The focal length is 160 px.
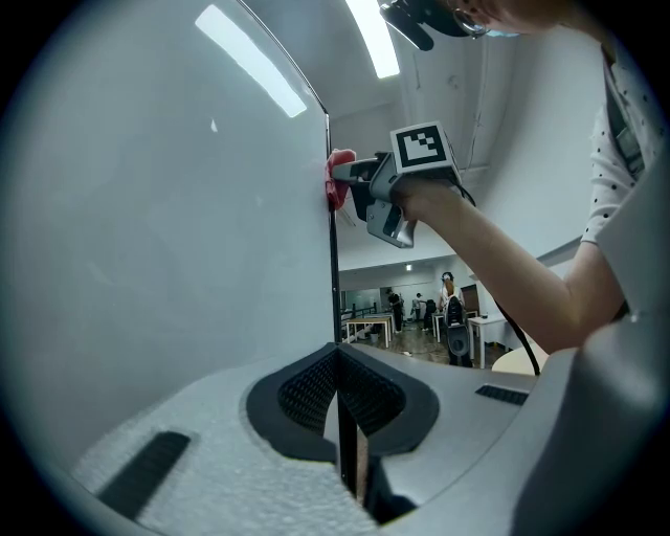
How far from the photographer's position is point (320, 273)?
8.03 inches

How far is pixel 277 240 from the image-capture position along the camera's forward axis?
145 mm

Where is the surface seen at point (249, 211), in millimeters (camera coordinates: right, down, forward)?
(-70, -43, 118)

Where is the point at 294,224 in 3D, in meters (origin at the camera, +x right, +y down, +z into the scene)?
(-0.044, -0.044, 0.170)

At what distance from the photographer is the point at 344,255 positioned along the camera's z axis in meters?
4.16

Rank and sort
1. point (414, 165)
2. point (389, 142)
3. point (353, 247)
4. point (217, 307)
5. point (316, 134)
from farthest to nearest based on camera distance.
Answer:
point (353, 247), point (389, 142), point (316, 134), point (414, 165), point (217, 307)

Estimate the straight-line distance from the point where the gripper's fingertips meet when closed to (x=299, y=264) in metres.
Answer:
0.09

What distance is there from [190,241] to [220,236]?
0.85 inches

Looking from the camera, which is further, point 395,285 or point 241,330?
point 395,285

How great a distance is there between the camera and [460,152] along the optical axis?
70.31 inches

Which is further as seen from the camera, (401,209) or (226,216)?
(401,209)

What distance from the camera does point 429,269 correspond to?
16.203 ft

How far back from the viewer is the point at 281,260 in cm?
14.5

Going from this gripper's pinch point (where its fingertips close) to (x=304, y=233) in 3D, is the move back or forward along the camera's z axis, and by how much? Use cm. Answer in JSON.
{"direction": "forward", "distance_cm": 7.4}

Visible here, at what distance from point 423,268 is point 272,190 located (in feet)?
18.98

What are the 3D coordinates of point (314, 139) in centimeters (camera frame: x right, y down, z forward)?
(-3.6, -23.3, 24.9)

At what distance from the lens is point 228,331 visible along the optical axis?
0.292ft

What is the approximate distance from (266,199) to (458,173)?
21.6 cm

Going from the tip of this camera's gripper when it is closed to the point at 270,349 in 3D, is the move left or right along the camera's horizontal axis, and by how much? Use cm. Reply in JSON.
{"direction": "left", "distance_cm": 6.3}

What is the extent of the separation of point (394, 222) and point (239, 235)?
0.18 m

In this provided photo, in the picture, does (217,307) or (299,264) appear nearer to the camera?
(217,307)

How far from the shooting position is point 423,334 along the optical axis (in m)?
4.49

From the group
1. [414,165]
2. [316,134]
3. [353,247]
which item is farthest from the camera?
[353,247]

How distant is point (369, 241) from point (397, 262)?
88.5 centimetres

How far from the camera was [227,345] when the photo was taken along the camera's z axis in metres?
0.09

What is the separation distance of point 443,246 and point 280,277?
394.6 cm

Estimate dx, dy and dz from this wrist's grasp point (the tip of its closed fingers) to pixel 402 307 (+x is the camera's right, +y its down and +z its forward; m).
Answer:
(2.346, 1.425, 5.004)
